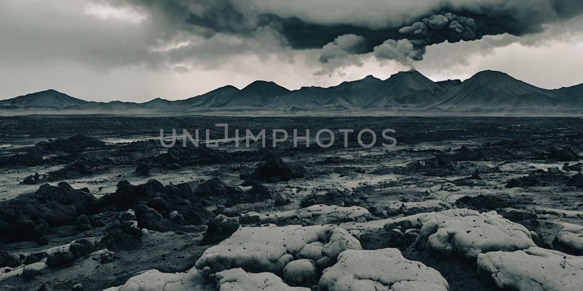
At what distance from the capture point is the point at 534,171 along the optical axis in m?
17.7

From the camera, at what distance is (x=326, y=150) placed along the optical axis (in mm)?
29461

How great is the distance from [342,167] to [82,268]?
15361mm

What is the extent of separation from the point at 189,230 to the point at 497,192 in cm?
1194

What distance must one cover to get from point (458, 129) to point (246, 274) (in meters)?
53.4

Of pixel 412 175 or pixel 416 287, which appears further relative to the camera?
pixel 412 175

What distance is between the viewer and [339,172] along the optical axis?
774 inches

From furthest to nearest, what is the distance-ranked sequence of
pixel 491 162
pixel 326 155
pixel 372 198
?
pixel 326 155 → pixel 491 162 → pixel 372 198

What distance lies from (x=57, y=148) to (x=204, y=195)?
66.6 ft

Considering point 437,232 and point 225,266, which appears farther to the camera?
point 437,232

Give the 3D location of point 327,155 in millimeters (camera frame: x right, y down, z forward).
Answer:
(2603, 754, 26284)

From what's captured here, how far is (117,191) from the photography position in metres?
12.6

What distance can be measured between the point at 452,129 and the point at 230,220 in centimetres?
5106

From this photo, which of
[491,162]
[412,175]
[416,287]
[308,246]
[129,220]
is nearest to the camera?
[416,287]

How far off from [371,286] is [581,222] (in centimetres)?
771

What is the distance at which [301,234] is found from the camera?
26.9ft

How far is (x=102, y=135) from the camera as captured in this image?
44833 mm

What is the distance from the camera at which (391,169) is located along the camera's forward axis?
20476 mm

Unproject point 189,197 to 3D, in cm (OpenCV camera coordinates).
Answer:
(-390, 198, 1338)

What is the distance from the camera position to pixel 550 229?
960 centimetres

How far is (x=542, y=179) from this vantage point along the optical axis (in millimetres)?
16218

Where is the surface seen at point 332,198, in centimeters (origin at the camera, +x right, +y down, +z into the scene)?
(155, 208, 1392)

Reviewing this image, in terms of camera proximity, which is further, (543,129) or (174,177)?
(543,129)
